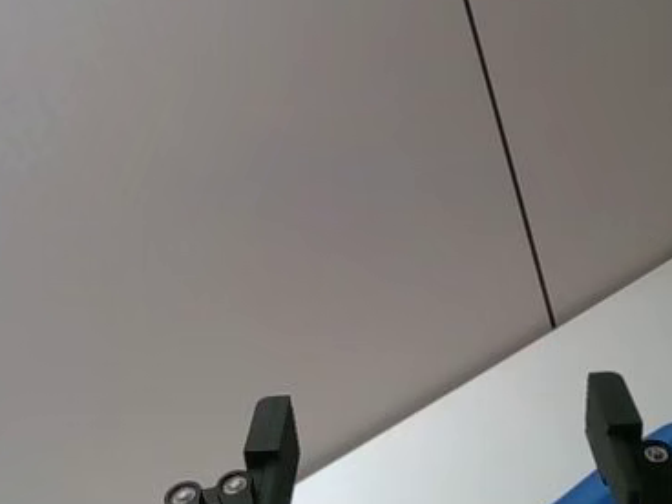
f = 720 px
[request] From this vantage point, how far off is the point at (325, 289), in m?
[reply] About 0.521 m.
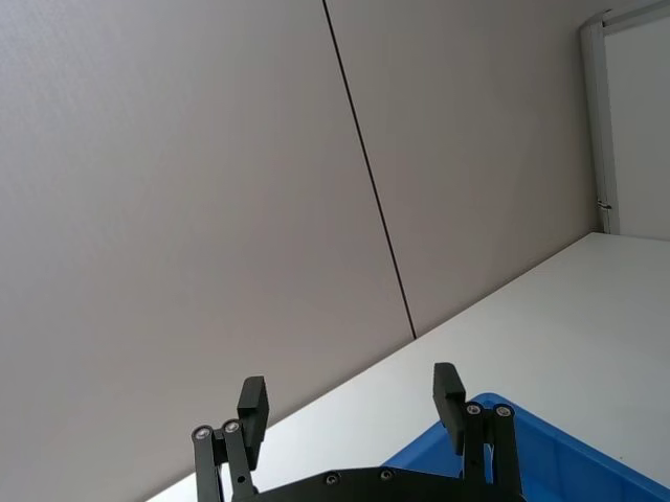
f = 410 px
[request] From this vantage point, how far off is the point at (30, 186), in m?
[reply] About 0.373 m.
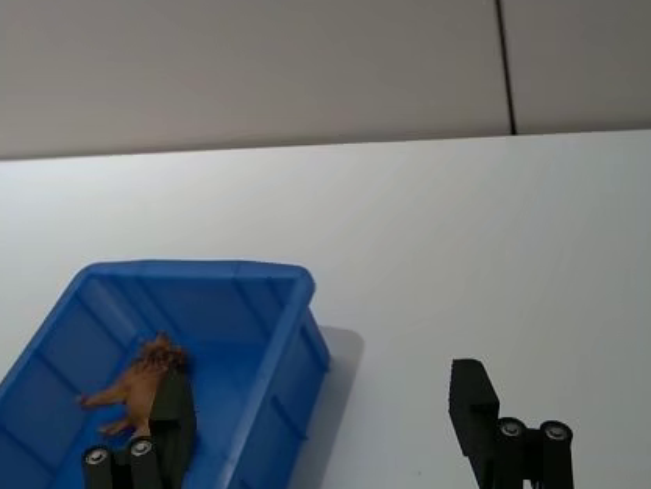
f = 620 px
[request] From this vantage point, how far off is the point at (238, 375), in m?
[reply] About 0.400 m.
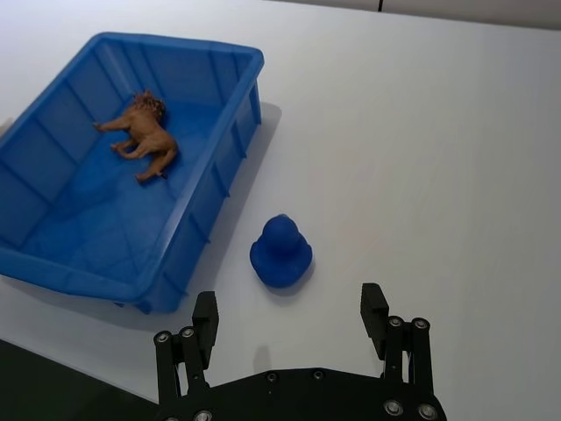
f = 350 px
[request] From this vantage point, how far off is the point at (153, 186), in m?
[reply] About 0.320 m.
